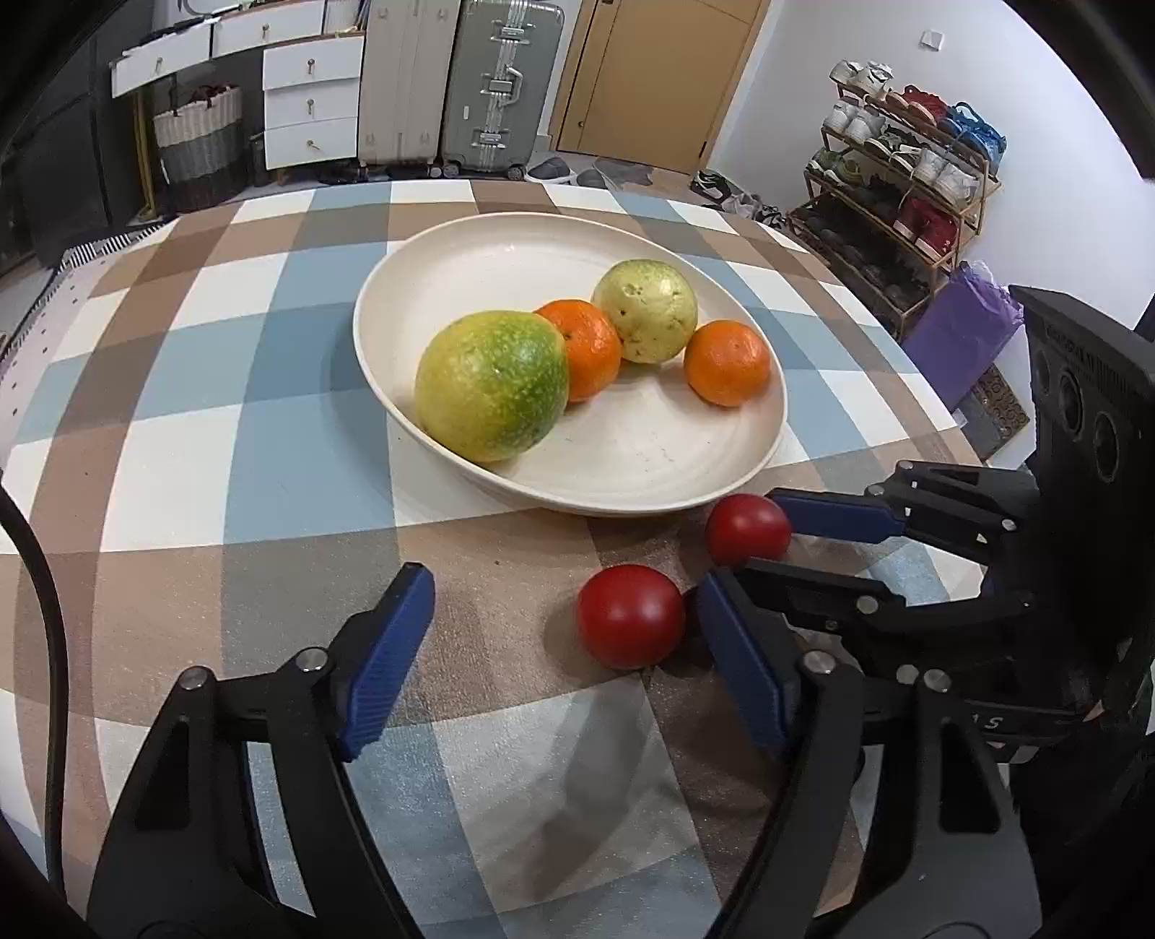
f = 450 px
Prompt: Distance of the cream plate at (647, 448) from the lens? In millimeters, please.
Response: 181 millimeters

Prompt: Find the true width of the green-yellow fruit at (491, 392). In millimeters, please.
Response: 47 millimeters

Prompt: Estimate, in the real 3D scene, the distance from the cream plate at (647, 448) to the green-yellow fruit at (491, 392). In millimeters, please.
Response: 82 millimeters

